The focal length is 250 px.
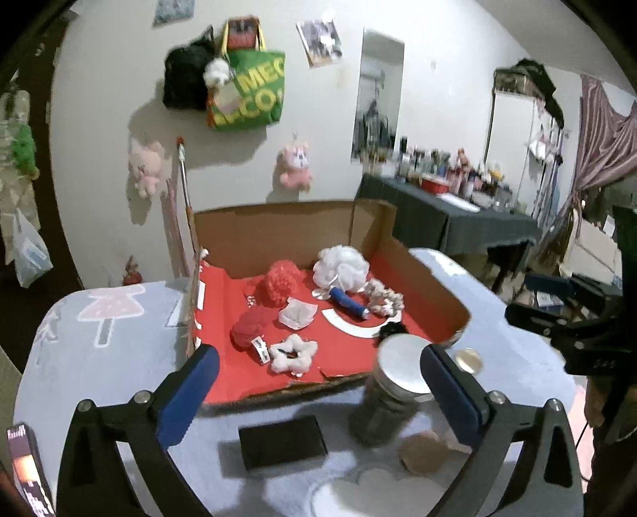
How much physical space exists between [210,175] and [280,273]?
3.184 ft

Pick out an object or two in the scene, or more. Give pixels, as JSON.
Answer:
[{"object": "bench", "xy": [100, 358]}]

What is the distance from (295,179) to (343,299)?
92.4 cm

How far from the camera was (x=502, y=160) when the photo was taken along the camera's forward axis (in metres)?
1.397

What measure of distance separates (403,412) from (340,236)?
1.153 feet

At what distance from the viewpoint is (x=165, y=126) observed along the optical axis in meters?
0.818

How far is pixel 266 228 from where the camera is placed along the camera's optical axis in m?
0.402

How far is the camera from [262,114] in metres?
0.827

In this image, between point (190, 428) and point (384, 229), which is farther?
point (384, 229)

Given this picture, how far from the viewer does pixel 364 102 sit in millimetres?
1088

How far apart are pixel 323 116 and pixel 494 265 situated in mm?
1620

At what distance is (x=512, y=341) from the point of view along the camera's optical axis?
1.103 feet

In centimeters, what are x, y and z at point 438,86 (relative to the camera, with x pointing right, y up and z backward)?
(79.3, 126.6, -111.5)

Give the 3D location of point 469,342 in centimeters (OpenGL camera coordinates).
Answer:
(25.1, -11.0, -34.1)

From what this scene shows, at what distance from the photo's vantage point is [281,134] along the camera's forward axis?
106.6cm

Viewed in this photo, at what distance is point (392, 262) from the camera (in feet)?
1.516

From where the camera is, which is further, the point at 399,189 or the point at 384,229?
the point at 399,189

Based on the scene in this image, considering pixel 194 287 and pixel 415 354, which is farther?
pixel 194 287
